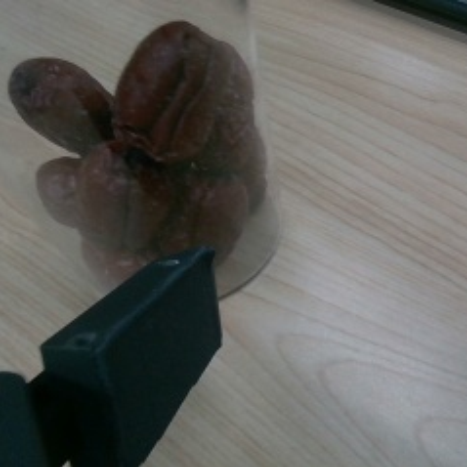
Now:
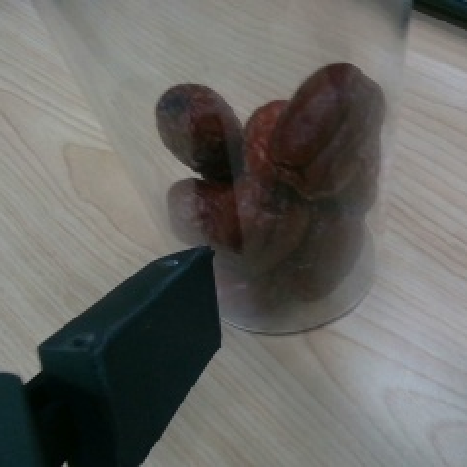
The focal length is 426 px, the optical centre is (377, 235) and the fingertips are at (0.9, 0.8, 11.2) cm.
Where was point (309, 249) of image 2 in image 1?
[186, 214]
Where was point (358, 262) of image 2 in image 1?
[250, 219]
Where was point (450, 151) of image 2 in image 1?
[354, 115]
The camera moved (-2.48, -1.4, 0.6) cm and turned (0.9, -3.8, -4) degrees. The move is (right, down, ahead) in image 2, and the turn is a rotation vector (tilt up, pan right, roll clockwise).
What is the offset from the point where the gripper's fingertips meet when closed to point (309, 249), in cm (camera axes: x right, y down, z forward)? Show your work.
In image 1: (186, 214)
Lens distortion: small
Without the rotation = (186, 214) rotated by (-0.9, 3.8, 4) degrees = (221, 209)
Shift in x = 221 - 309 = -88 px
Pixels from centre = 221 - 377 = -156 px
Depth = (focal length * move right - pixels from centre * move ahead) / shift = (426 * (-2.48) - (-156) * 0.6) / (-88) = (-1056.48 - (-93.6)) / (-88) = -962.88 / (-88) = 10.9 cm
Right of the camera = (x - centre x) * depth / focal length = (309 - 377) * 10.9 / 426 = -1.7 cm
Down from the camera = (y - centre y) * depth / focal length = (249 - 235) * 10.9 / 426 = 0.4 cm
Offset = (right, down, depth) - fingertips = (-1.7, 0.4, 10.9) - (0.9, 0.8, 11.2) = (-2.6, -0.4, -0.3) cm
Would closing now pinch that exact spot? maybe
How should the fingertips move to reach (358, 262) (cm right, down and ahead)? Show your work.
In image 1: (250, 219)
Lens distortion: small
Without the rotation = (250, 219) rotated by (-0.9, 3.8, 4) degrees = (281, 218)
Shift in x = 281 - 358 = -77 px
Pixels from centre = 281 - 377 = -96 px
Depth = (focal length * move right - pixels from centre * move ahead) / shift = (426 * (-2.48) - (-96) * 0.6) / (-77) = (-1056.48 - (-57.6)) / (-77) = -998.88 / (-77) = 13.0 cm
Right of the camera = (x - centre x) * depth / focal length = (358 - 377) * 13.0 / 426 = -0.6 cm
Down from the camera = (y - centre y) * depth / focal length = (262 - 235) * 13.0 / 426 = 0.8 cm
Offset = (right, down, depth) - fingertips = (-0.6, 0.8, 13.0) - (0.9, 0.8, 11.2) = (-1.5, 0.0, 1.8) cm
Would closing now pinch that exact spot? no
